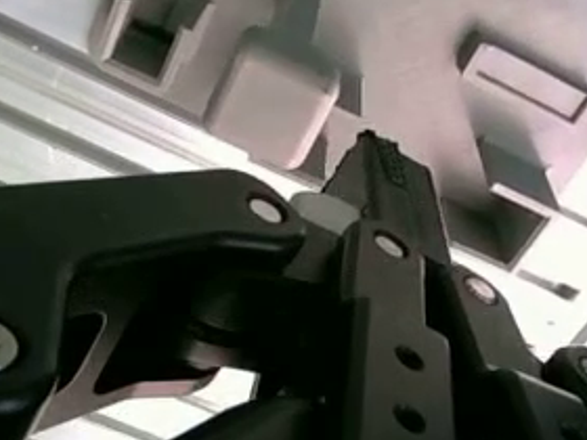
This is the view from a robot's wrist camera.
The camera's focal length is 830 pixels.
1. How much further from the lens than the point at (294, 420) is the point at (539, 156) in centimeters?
27.8 centimeters.
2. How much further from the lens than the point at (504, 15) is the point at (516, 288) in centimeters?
7.7 centimeters.
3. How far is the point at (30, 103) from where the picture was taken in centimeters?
38.0 centimeters.
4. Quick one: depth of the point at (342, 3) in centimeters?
33.9 centimeters.
